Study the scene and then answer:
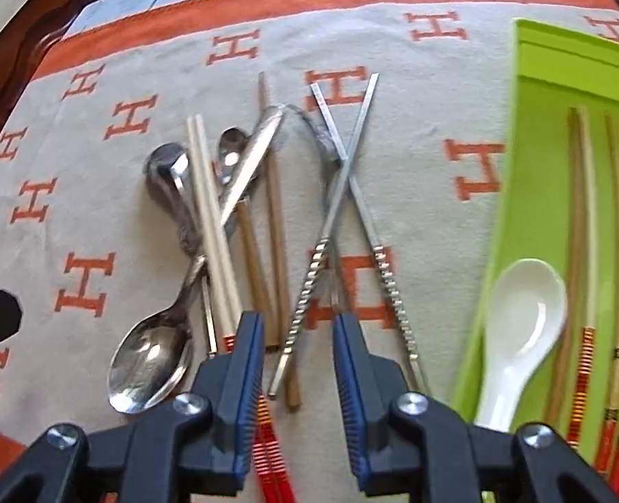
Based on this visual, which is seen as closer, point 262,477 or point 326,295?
point 262,477

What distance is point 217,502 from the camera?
0.178 metres

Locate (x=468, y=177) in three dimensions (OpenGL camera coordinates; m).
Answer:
(0.094, 0.042, -0.231)

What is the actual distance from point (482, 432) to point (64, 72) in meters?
0.505

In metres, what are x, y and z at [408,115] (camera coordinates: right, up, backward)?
(0.066, 0.088, -0.259)

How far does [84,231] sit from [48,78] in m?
0.265

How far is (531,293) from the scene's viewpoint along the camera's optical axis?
186mm

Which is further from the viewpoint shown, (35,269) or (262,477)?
(35,269)

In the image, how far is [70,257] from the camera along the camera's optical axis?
265mm

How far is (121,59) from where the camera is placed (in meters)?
0.366

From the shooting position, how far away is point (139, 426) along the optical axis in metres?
0.072

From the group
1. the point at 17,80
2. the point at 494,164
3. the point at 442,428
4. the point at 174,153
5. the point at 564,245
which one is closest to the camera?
the point at 442,428

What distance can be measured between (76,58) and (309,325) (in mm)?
418

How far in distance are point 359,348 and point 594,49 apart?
261mm

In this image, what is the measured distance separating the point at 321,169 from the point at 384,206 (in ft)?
0.157

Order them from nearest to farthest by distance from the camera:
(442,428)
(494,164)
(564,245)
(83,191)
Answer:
1. (442,428)
2. (564,245)
3. (494,164)
4. (83,191)

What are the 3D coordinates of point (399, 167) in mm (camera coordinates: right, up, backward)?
(54, 50, -243)

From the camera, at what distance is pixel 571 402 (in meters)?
0.164

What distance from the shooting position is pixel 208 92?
0.309 metres

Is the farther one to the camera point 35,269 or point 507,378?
point 35,269

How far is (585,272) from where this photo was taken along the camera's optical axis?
7.39 inches

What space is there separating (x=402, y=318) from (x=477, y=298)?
0.132ft

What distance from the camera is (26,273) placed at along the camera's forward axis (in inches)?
10.50
